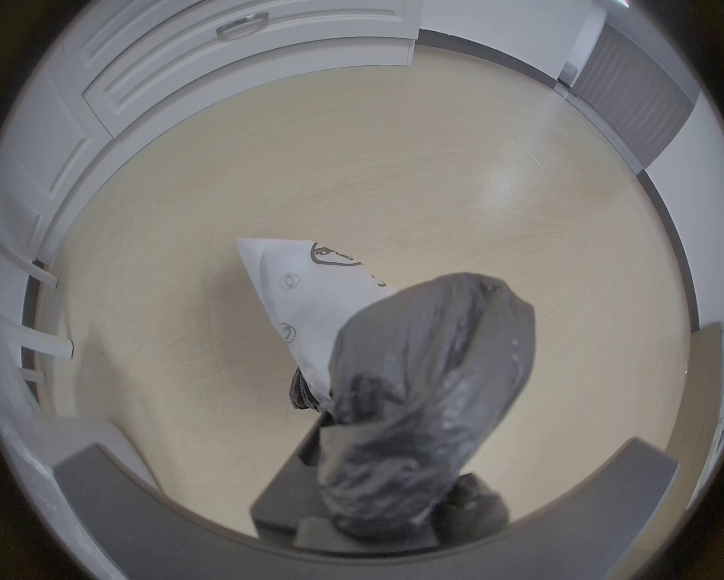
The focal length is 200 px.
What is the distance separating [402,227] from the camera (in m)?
0.162

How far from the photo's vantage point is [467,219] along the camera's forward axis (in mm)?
167

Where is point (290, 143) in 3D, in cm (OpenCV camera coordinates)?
(-8.9, -18.5, 20.2)

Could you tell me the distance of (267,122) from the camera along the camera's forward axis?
0.738 feet

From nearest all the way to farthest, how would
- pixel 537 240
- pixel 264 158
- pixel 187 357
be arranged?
pixel 187 357
pixel 537 240
pixel 264 158

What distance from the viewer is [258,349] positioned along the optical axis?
0.131 meters

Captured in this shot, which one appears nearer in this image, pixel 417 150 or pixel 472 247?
pixel 472 247

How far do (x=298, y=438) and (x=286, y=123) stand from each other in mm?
368

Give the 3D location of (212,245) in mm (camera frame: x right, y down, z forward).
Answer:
(-142, -43, 158)

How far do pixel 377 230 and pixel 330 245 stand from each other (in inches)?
1.61

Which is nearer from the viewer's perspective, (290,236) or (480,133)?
(290,236)

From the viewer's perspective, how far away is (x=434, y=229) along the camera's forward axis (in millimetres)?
162

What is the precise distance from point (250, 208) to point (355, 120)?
19.1cm

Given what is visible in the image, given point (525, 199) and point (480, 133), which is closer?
point (525, 199)

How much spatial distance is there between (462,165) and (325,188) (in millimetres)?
164

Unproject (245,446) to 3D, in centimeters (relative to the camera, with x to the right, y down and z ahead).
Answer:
(-8.7, 11.7, 11.0)

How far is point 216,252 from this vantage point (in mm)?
155

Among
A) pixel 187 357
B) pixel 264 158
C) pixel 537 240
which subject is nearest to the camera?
pixel 187 357

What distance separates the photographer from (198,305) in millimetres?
140

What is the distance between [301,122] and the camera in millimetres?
219

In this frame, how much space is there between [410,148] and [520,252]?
16.9 cm

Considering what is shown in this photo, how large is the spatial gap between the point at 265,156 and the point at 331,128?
9.3 centimetres

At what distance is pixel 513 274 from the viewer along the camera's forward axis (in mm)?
151
